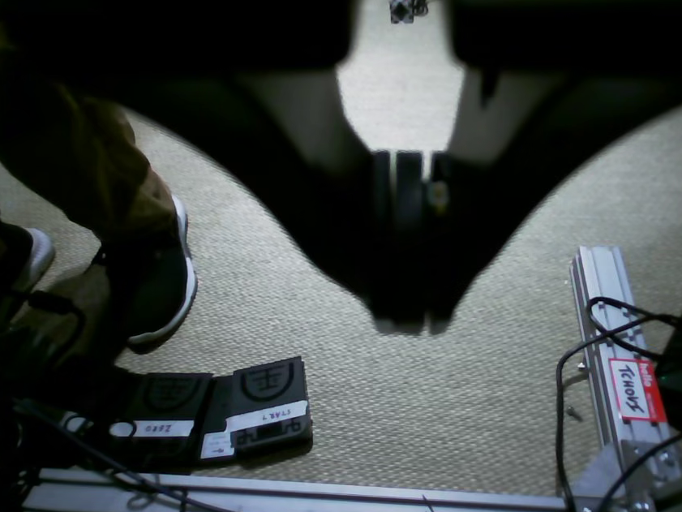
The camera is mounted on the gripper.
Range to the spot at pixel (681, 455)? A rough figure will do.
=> Roughly 44 cm from the viewpoint.
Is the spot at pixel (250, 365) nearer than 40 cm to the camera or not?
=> No.
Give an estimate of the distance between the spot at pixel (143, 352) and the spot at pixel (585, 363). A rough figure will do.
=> Approximately 67 cm.
